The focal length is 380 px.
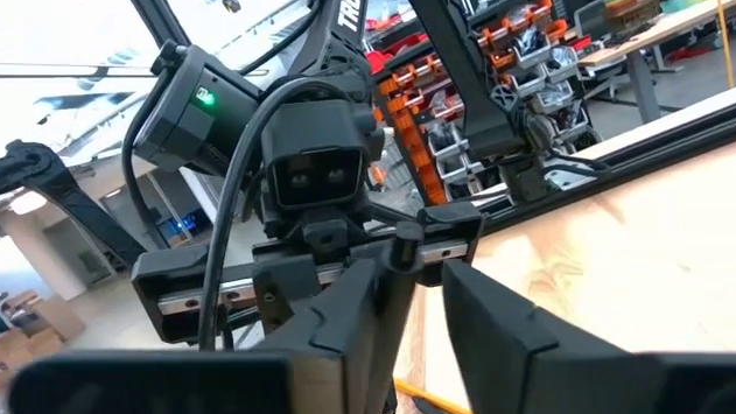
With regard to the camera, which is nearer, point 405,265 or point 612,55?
point 405,265

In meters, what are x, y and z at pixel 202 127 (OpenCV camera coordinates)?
(-0.096, -0.046, 0.218)

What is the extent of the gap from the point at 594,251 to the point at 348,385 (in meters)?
0.401

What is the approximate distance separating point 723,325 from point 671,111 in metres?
3.074

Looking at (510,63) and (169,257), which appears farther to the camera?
(510,63)

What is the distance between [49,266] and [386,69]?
4526 millimetres

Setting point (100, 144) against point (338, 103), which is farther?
point (100, 144)

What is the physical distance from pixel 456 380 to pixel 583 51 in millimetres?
2131

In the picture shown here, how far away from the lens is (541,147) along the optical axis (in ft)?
1.621

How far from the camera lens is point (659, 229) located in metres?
0.368

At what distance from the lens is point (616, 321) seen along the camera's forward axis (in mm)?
294

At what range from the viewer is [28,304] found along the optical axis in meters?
4.027

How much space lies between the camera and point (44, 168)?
0.559 meters

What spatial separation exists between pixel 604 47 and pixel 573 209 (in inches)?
75.28

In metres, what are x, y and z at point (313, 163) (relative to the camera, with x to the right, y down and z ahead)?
(-0.026, -0.020, 0.179)

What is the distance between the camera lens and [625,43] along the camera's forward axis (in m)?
1.828

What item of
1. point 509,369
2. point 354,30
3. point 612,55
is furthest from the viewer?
point 612,55

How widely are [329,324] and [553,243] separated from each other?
429 mm

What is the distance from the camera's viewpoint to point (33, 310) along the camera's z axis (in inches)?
159.35

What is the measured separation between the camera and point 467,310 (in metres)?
0.083

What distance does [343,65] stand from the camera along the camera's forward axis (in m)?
0.300

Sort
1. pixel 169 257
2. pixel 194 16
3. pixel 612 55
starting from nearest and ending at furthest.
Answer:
pixel 169 257
pixel 612 55
pixel 194 16

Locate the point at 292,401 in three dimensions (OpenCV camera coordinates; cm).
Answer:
(-0.7, 1.9, 3.6)
